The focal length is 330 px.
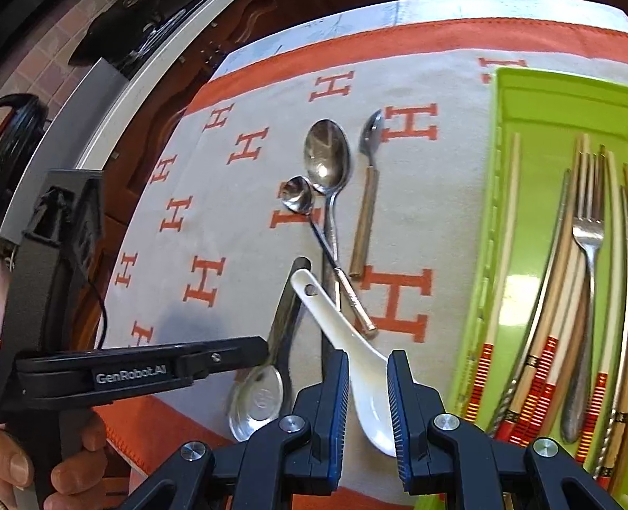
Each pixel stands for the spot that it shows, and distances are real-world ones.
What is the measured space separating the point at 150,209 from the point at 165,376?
1.090ft

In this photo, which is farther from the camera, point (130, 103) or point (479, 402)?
point (130, 103)

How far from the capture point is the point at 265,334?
22.7 centimetres

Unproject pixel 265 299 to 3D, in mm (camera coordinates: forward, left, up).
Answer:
(239, 37, -32)

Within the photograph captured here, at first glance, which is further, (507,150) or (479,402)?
(507,150)

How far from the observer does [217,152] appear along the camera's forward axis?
1.181 feet

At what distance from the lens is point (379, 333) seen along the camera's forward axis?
18.7cm

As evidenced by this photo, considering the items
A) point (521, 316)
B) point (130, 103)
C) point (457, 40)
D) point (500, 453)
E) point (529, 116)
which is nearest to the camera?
point (500, 453)

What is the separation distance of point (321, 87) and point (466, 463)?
0.35 metres

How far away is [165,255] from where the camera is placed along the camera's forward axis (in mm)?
331

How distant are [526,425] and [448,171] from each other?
0.17 meters

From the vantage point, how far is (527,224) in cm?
16.3

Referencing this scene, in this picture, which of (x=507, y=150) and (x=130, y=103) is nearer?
(x=507, y=150)

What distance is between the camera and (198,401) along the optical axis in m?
0.24

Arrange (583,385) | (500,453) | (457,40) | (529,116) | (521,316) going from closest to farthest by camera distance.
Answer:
(500,453) → (583,385) → (521,316) → (529,116) → (457,40)

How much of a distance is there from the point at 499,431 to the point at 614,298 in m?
0.10

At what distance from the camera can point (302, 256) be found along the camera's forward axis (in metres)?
0.24

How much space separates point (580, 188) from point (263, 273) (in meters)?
0.23

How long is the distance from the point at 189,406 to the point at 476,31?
45.8 cm

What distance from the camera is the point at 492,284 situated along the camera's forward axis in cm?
15.4

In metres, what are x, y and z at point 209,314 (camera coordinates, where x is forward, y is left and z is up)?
(0.263, 0.089, -0.049)

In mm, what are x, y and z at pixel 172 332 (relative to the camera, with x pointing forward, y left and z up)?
(281, 136, -69)

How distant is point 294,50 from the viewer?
39.2 cm
